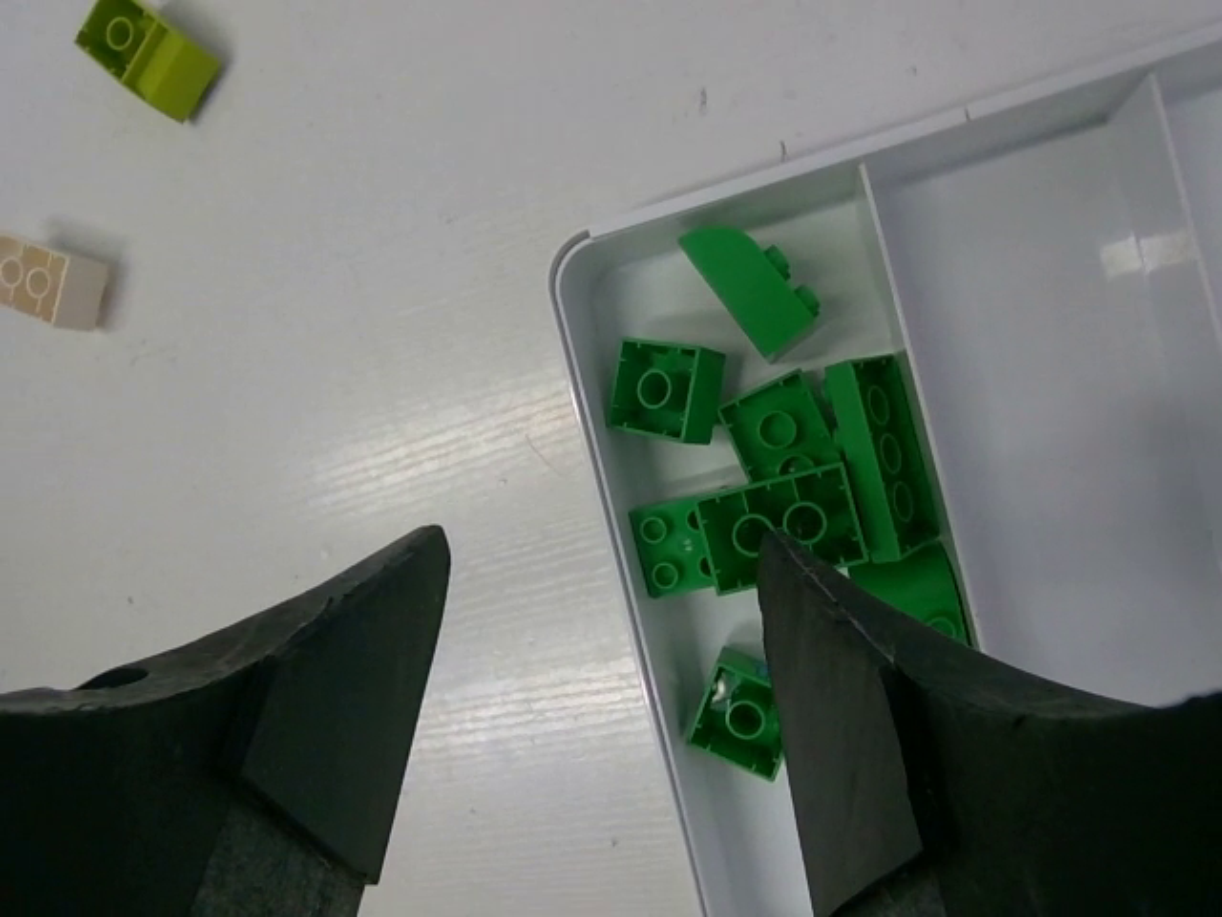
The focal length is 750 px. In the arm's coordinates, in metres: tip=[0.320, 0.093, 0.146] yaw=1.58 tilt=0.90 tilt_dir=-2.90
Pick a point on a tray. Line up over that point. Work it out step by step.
Tray: pixel (573, 287)
Where the gripper would land: (690, 510)
Gap right in the picture ≈ -0.042 m
Gap up in the picture ≈ 0.074 m
Picture right, in the arm's axes = (cos(yaw), sin(yaw)) = (cos(1.58), sin(1.58)) = (-0.009, 1.000)
Picture up, in the arm's axes = (-sin(yaw), cos(yaw)) = (-1.000, -0.009)
Move = gap right · picture right + gap up · picture up = -0.042 · (-0.009, 1.000) + 0.074 · (-1.000, -0.009) = (-0.074, -0.043) m
Target = tip + move = (0.320, 0.093) + (-0.074, -0.043) = (0.246, 0.050) m
Length of the move = √((-0.074)² + (-0.043)²) = 0.086 m
Already lined up (within 0.02 m)? 0.086 ≥ 0.02, so no
